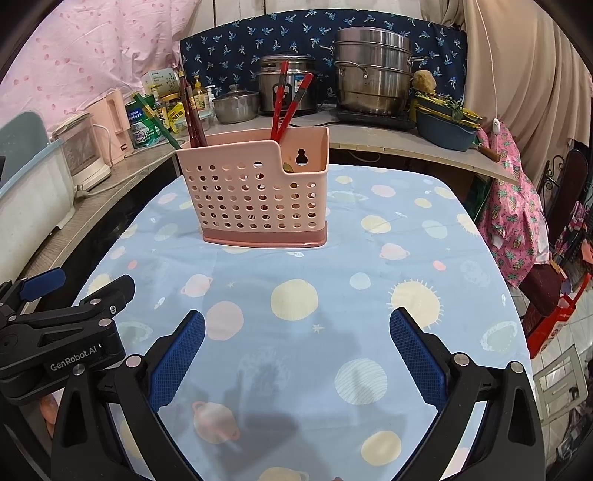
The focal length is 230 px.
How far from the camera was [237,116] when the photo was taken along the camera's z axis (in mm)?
745

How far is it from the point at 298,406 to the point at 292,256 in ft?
0.59

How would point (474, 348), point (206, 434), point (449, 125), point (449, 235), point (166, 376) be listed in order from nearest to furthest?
point (166, 376) → point (206, 434) → point (474, 348) → point (449, 235) → point (449, 125)

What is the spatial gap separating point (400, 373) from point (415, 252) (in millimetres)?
170

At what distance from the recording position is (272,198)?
0.26 meters

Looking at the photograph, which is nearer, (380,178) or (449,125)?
(380,178)

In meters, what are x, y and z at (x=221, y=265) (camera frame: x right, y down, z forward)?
(-0.100, 0.022, 0.287)

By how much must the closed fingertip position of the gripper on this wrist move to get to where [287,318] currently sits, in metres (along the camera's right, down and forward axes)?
(-0.012, 0.037, 0.103)

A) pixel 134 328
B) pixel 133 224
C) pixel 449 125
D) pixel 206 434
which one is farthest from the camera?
pixel 449 125

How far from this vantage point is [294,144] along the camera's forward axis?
27.1 cm

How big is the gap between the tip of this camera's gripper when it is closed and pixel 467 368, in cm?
9.4

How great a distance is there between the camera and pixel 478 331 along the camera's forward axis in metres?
0.19

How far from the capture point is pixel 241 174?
0.24 metres

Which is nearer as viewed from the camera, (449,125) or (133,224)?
(133,224)

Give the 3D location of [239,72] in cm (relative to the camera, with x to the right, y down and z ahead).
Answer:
(-30.0, -90.0, 88.8)

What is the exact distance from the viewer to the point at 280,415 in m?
0.16

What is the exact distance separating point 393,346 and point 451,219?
0.891ft

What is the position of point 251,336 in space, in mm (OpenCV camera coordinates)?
(-48, 90, 218)

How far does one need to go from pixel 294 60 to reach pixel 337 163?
468mm

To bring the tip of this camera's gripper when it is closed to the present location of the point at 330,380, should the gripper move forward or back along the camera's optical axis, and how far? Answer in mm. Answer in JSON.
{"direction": "forward", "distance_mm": 53}

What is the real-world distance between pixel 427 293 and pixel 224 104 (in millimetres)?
869

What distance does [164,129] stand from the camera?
0.691ft

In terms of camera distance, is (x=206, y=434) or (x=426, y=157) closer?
(x=206, y=434)

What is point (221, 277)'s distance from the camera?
274 mm

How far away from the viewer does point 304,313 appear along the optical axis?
0.23 meters

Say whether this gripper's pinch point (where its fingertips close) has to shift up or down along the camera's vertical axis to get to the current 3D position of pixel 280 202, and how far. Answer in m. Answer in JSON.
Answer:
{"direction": "up", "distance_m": 0.091}

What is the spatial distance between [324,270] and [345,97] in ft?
2.24
